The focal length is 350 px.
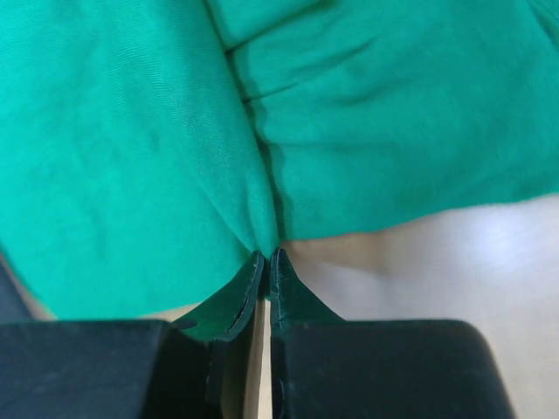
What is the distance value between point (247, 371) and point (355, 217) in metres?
0.08

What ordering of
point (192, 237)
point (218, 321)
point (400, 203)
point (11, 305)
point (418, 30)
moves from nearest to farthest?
point (218, 321)
point (418, 30)
point (400, 203)
point (192, 237)
point (11, 305)

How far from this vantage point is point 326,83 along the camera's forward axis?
124 millimetres

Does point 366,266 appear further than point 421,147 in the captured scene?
Yes

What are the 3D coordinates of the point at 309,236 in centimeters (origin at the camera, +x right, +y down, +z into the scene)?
(1.2, 1.0, 14.6)

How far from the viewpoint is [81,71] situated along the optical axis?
0.501 feet

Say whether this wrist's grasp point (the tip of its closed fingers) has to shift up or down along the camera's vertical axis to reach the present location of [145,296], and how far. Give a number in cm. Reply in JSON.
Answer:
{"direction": "down", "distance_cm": 2.9}

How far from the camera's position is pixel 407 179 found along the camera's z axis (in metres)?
0.12

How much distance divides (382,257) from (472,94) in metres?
0.07

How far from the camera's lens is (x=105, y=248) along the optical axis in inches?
7.60

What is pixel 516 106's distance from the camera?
0.348 ft

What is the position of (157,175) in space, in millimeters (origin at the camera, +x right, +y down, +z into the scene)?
(-58, -17, 161)

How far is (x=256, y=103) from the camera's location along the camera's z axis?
0.14m

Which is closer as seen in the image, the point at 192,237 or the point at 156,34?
the point at 156,34

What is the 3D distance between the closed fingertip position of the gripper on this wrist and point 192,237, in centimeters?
4.3

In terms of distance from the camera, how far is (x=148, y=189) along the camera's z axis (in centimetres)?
16.6

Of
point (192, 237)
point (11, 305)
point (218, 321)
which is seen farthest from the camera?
point (11, 305)

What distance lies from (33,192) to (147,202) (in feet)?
0.25

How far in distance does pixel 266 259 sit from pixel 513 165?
0.09m

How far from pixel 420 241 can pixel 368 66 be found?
0.07 metres

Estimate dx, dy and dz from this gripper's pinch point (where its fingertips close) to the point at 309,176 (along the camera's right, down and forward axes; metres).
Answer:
(0.016, -0.033, -0.013)

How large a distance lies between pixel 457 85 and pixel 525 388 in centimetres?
12.2

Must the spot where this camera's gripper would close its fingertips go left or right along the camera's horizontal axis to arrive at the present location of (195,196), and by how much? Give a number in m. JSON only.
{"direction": "left", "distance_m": 0.034}

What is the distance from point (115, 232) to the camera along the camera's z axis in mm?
185

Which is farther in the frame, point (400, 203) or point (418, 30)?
point (400, 203)

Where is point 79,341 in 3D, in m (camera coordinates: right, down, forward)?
(-0.019, 0.012, 0.033)

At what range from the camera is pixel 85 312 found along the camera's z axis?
225 millimetres
